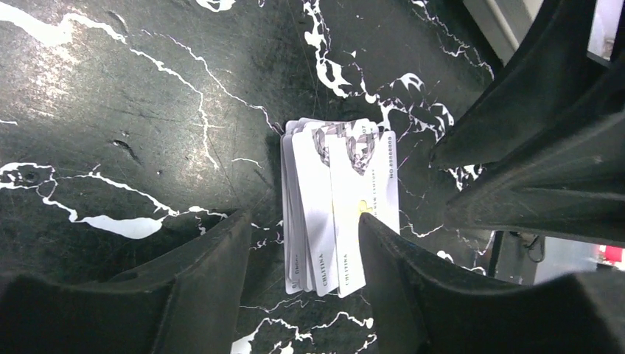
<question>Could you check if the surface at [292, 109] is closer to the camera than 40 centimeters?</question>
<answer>Yes.</answer>
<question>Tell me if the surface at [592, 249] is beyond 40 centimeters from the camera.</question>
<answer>Yes.</answer>
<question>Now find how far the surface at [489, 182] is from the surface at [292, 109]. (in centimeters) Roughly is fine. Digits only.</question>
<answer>10</answer>
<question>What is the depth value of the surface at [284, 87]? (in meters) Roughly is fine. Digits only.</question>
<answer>0.16</answer>
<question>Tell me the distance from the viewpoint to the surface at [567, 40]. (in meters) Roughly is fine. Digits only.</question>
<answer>0.15</answer>
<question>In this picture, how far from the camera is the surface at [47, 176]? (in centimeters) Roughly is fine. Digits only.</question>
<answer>11</answer>
